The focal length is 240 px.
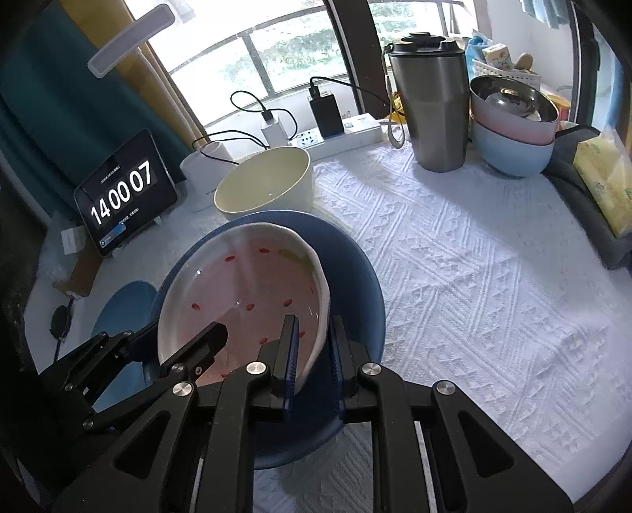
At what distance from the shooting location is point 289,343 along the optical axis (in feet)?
0.310

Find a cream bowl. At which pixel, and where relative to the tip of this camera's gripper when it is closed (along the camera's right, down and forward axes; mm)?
(265, 186), offset (-63, -129, 174)

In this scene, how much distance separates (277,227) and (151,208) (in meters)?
0.385

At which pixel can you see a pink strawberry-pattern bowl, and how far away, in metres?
(245, 292), 0.169 metres

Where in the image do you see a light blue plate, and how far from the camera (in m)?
(126, 304), 0.261 m

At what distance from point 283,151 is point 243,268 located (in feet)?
0.587

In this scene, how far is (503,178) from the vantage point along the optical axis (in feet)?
0.721

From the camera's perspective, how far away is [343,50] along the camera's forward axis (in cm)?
35.9

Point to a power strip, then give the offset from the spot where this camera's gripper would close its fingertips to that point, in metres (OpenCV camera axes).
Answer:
(344, 130), offset (0.047, -0.230, 0.205)

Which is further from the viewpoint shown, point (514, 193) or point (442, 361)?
point (514, 193)

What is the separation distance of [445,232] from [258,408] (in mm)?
220

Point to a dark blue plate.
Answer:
(352, 276)

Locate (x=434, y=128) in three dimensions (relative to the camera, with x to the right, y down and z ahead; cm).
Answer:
(13.4, -14.2, 21.7)

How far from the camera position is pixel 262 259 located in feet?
0.524

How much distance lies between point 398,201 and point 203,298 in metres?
0.219

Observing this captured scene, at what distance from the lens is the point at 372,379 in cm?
7.4

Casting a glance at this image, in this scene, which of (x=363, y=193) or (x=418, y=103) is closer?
(x=418, y=103)

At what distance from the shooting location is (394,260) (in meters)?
0.214

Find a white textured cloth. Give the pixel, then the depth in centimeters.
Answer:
[474, 276], 17.5 centimeters

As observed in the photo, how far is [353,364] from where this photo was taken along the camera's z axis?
8.5 centimetres

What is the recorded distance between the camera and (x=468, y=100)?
0.182m

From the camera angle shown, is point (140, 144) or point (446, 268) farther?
point (140, 144)

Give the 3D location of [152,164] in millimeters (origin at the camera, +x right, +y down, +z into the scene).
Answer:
(-304, -176, 361)
